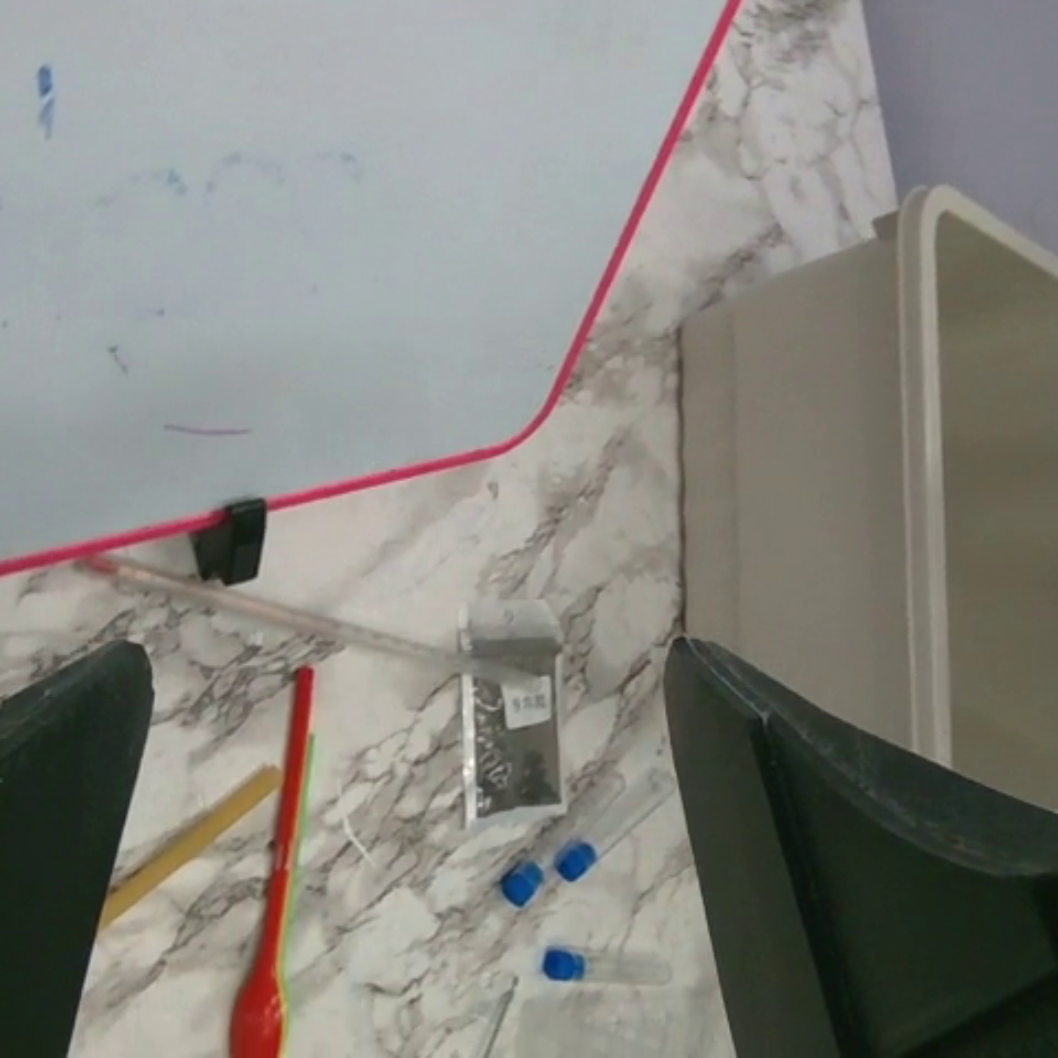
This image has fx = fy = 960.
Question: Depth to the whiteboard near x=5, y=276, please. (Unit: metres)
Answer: Depth: 0.21 metres.

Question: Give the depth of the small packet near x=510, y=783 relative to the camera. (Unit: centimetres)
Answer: Somewhere near 42 centimetres.

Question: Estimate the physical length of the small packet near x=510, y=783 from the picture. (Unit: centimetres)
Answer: Somewhere around 9 centimetres.

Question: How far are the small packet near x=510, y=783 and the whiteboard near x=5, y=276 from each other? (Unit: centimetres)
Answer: Straight line: 29 centimetres.

